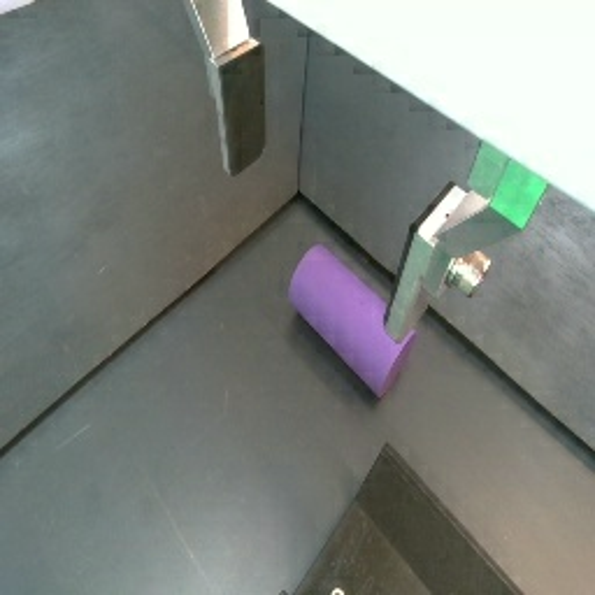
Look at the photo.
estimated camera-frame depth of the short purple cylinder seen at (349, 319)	285 millimetres
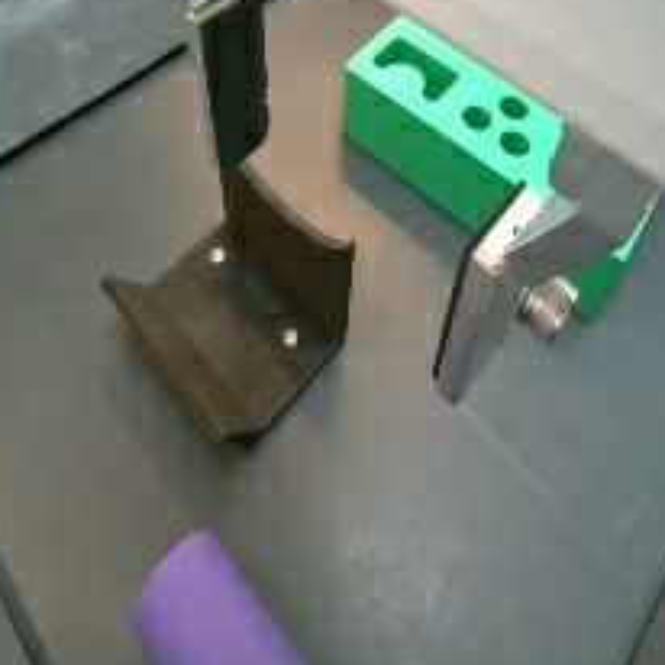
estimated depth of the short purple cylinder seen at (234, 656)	211 millimetres
